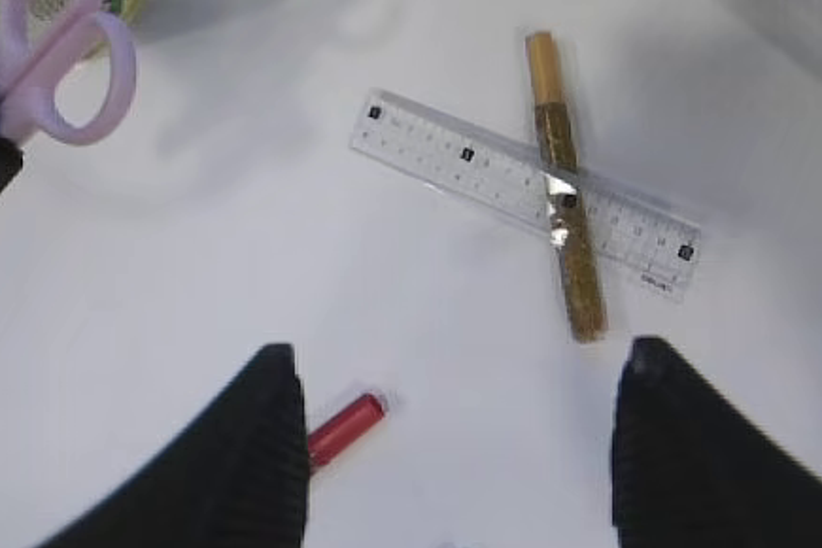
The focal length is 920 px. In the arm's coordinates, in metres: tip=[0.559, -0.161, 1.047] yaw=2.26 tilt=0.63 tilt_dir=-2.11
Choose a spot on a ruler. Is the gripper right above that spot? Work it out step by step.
Ruler: at (462, 159)
Where the gripper would land: (598, 333)
Offset right in the picture: about -0.057 m
Offset up in the picture: about 0.074 m
Picture right, in the arm's axes = (cos(yaw), sin(yaw)) = (cos(2.26), sin(2.26)) = (-0.636, 0.772)
Picture up, in the arm's axes = (-sin(yaw), cos(yaw)) = (-0.772, -0.636)
Move = offset right * picture right + offset up * picture up = -0.057 * (-0.636, 0.772) + 0.074 * (-0.772, -0.636) = (-0.021, -0.091) m
Goal = tip + move = (0.559, -0.161) + (-0.021, -0.091) = (0.538, -0.252) m
Distance to move = sqrt((-0.021)^2 + (-0.091)^2) = 0.093 m
Lined up (within 0.02 m)? 0.093 >= 0.02, so no
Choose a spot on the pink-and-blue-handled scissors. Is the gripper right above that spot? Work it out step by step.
Pink-and-blue-handled scissors: at (12, 104)
Where the gripper would land: (598, 333)
Offset right in the picture: about -0.147 m
Offset up in the picture: about 0.067 m
Picture right, in the arm's axes = (cos(yaw), sin(yaw)) = (cos(2.26), sin(2.26)) = (-0.636, 0.772)
Picture up, in the arm's axes = (-sin(yaw), cos(yaw)) = (-0.772, -0.636)
Move = offset right * picture right + offset up * picture up = -0.147 * (-0.636, 0.772) + 0.067 * (-0.772, -0.636) = (0.042, -0.156) m
Goal = tip + move = (0.559, -0.161) + (0.042, -0.156) = (0.601, -0.317) m
Distance to move = sqrt(0.042^2 + (-0.156)^2) = 0.162 m
Lined up (within 0.02 m)? 0.162 >= 0.02, so no
